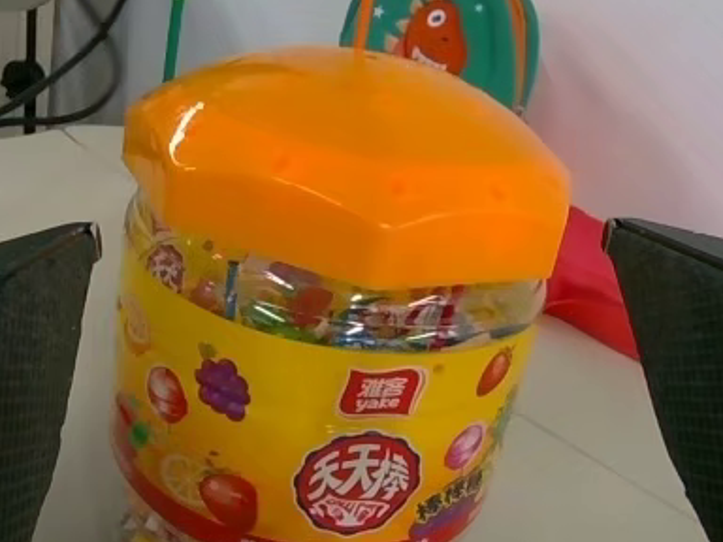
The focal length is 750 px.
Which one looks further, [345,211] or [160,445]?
[160,445]

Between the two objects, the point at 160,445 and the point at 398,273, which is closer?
the point at 398,273

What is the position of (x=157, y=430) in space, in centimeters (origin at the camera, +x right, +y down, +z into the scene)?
(-6.2, 4.7, 22.5)

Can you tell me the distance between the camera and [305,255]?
0.183 metres

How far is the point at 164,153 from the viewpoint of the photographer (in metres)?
0.192

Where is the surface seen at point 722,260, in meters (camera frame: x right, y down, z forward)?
(0.037, -0.001, 0.079)

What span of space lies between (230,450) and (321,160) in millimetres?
88

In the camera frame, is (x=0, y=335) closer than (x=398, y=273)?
Yes

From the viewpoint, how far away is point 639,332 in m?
0.097

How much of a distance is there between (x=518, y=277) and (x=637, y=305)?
10.3 cm

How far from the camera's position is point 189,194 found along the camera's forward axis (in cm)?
18.8

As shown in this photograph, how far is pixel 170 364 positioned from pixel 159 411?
0.72 inches

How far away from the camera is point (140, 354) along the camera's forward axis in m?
0.224

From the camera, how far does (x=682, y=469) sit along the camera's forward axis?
8.7 centimetres

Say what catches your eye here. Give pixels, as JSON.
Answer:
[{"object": "yellow label band", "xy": [332, 456]}]

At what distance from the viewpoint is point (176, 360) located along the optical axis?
21.1cm

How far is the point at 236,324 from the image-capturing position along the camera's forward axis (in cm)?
19.6

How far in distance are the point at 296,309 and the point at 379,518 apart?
2.85 inches
